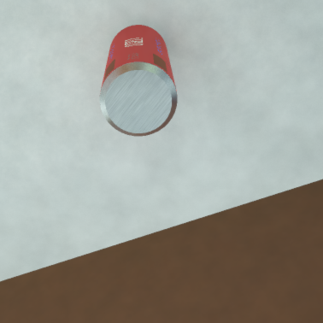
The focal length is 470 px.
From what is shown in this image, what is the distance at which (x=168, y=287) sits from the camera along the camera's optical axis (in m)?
0.908

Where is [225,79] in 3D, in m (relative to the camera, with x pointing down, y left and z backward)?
(-0.078, -0.061, -0.451)

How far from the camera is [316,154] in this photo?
49.2 cm

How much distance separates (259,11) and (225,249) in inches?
24.18

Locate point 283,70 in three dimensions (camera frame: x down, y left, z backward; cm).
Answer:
(-8.6, -11.5, -45.0)

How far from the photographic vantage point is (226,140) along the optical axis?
0.480 m

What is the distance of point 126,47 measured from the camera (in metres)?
0.349

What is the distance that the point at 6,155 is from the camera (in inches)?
18.75

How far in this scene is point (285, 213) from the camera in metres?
0.992

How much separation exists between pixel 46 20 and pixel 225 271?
627 millimetres

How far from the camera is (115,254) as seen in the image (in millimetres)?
1060

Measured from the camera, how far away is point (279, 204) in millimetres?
1023

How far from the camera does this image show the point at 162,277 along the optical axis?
3.086ft

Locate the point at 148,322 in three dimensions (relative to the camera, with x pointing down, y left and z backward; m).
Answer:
(0.293, 0.024, -0.846)
